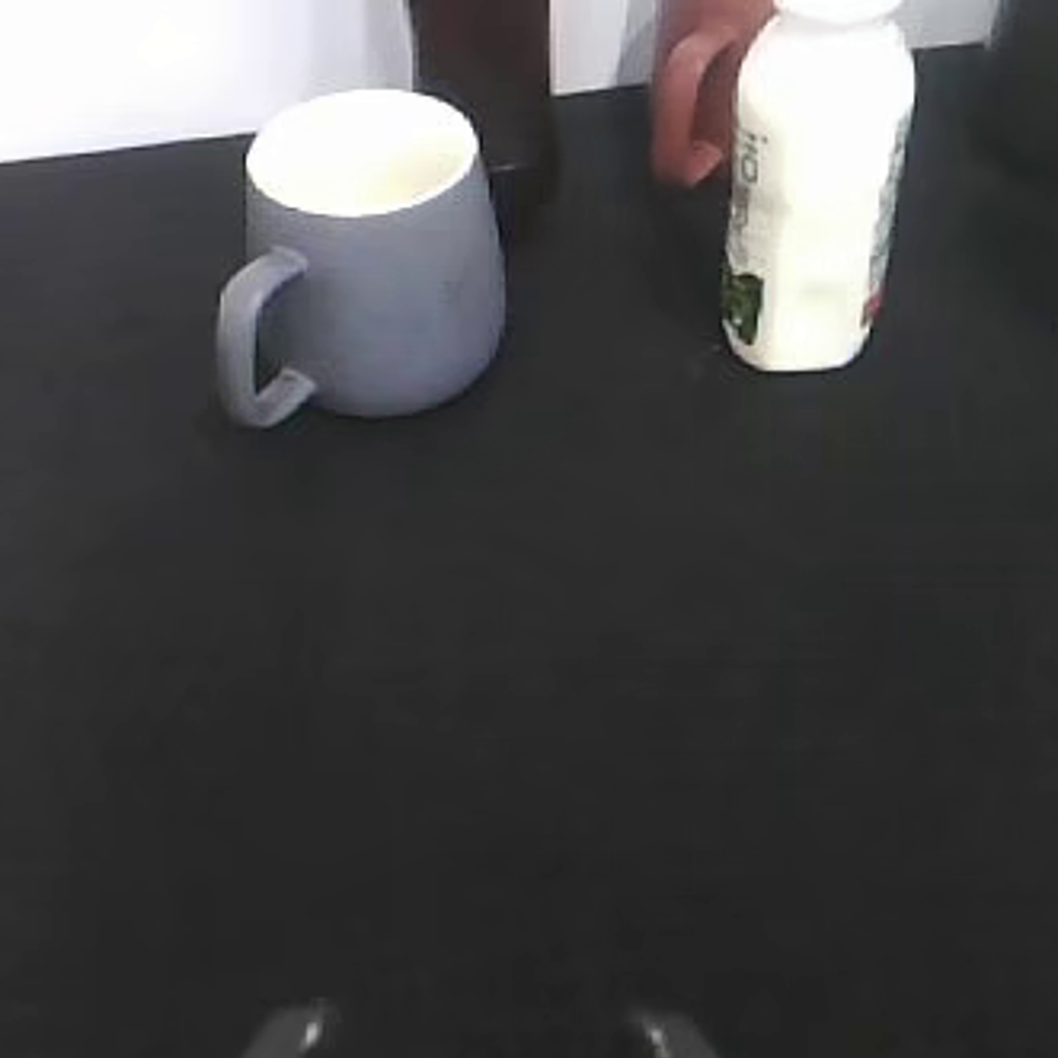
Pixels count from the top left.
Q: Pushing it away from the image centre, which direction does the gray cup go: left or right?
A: left
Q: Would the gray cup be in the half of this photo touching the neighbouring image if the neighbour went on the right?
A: no
